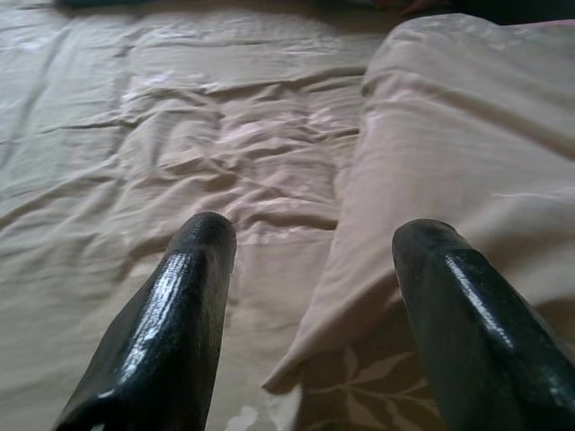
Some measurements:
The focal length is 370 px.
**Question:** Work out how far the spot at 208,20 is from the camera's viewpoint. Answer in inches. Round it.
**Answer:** Roughly 32 in.

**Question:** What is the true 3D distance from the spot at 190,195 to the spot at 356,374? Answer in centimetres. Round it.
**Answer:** Roughly 29 cm.

